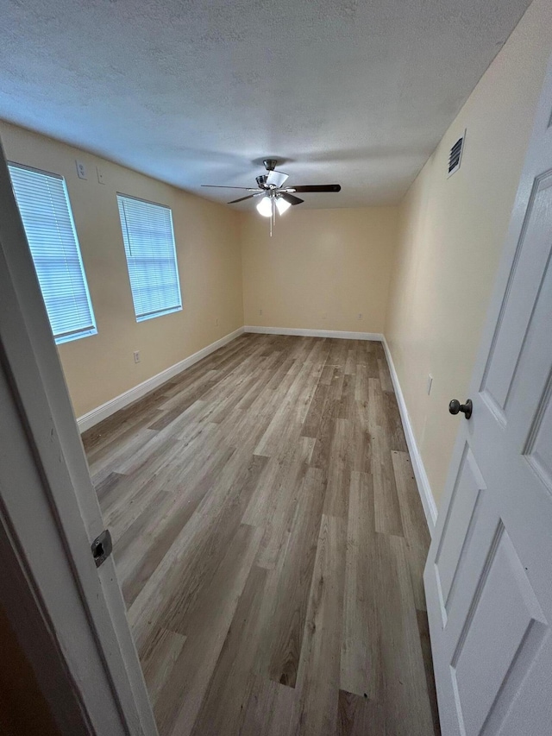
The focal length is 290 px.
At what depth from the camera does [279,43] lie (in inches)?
47.9

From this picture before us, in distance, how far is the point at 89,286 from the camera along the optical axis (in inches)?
101

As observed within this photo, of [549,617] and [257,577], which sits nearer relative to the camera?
[549,617]

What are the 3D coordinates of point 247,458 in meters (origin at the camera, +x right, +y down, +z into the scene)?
(-0.21, 0.69, 2.23)

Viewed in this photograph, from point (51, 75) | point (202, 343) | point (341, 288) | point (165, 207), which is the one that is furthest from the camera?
point (341, 288)

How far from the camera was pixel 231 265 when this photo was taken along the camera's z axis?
5258mm

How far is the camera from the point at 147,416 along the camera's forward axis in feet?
9.43

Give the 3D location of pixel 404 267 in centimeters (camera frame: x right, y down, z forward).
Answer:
(152, -119, 345)

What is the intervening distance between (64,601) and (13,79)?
222 centimetres

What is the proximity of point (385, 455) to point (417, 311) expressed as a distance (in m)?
1.24

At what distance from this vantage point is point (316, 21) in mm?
1104

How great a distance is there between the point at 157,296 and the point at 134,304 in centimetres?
41

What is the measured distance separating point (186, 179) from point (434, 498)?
3705 mm

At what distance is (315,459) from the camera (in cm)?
223

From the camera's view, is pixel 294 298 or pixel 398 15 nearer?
pixel 398 15

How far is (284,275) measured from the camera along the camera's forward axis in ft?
18.1

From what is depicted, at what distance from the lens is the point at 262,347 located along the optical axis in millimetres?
5039

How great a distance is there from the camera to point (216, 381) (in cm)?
367

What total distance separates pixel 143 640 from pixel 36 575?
110 cm

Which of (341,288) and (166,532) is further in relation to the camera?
(341,288)

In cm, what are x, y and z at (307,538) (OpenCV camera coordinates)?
(17, 93, 159)

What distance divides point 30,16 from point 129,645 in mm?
2005

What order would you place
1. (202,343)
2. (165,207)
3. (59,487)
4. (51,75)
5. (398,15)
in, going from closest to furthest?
(59,487) < (398,15) < (51,75) < (165,207) < (202,343)
